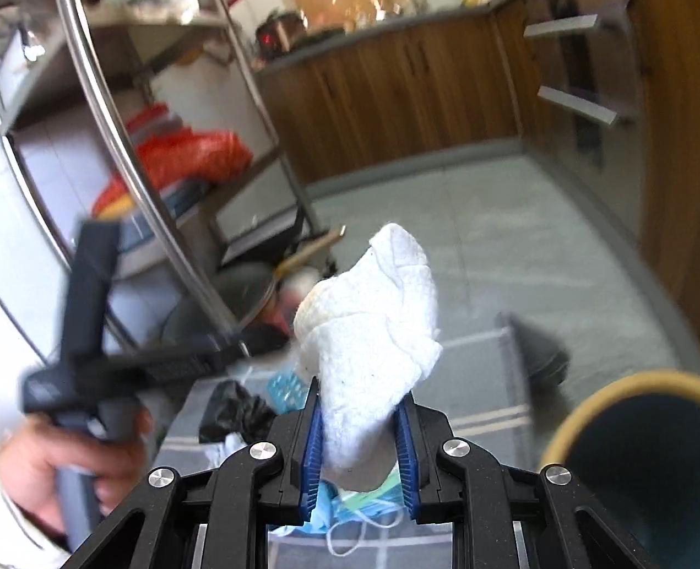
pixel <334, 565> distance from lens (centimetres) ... 23.7
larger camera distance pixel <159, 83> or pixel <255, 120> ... pixel <255, 120>
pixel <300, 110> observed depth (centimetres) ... 152.2
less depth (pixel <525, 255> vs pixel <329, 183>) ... pixel <525, 255>
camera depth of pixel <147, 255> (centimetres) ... 49.0
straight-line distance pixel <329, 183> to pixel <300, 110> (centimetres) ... 42.1
